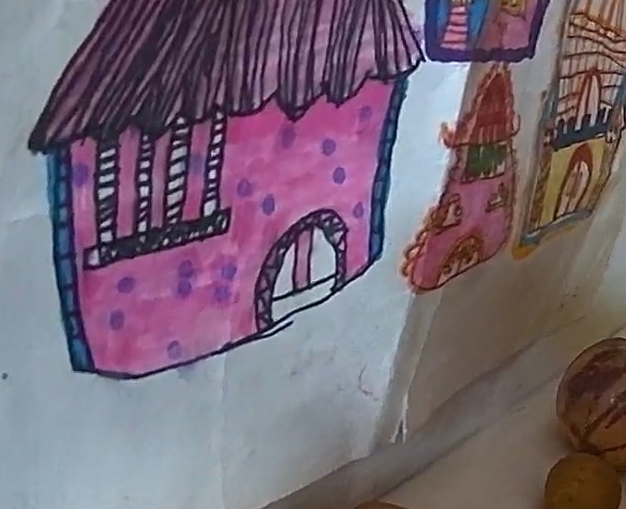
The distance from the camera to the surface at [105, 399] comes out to 109 mm.
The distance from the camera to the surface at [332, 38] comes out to 124 mm.
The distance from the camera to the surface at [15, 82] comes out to 86 mm.
